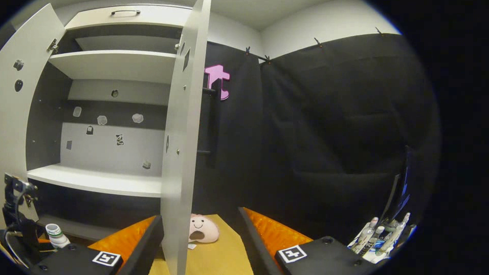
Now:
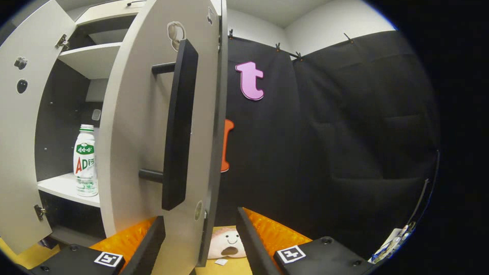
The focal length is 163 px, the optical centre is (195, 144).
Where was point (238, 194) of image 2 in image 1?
[204, 185]
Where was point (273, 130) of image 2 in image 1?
[236, 127]
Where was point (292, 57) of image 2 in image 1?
[260, 60]
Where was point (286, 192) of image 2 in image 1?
[250, 185]
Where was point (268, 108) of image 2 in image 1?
[233, 107]
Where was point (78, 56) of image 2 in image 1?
[66, 60]
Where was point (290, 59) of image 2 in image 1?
[258, 62]
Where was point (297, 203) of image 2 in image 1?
[262, 194]
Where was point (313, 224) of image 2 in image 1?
[281, 215]
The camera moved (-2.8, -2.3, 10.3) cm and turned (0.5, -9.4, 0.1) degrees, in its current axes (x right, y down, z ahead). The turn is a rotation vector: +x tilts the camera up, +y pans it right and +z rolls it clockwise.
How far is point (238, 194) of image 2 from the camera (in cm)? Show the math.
In image 1: (204, 185)
Lens distortion: too large to triangulate
Depth by eye ≈ 90.4 cm
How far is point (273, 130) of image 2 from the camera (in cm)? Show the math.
In image 1: (236, 127)
Lens distortion: too large to triangulate
Depth by eye ≈ 92.9 cm
